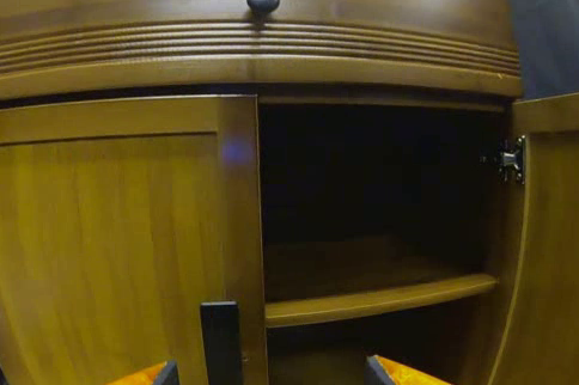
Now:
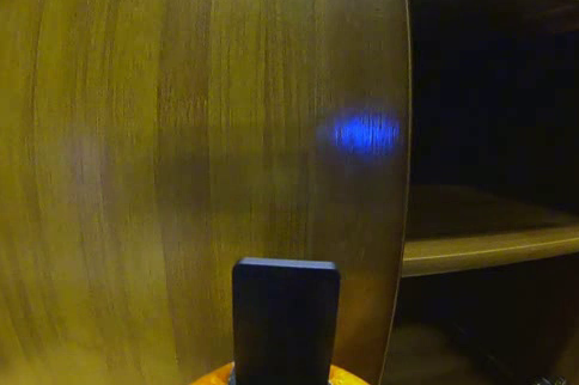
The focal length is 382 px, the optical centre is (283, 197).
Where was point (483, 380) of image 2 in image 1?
out of view
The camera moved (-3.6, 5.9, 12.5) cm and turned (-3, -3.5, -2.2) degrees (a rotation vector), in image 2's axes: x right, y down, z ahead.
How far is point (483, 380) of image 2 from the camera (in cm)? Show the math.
Match in image 1: out of view, so can't triangulate
Depth: about 42.0 cm
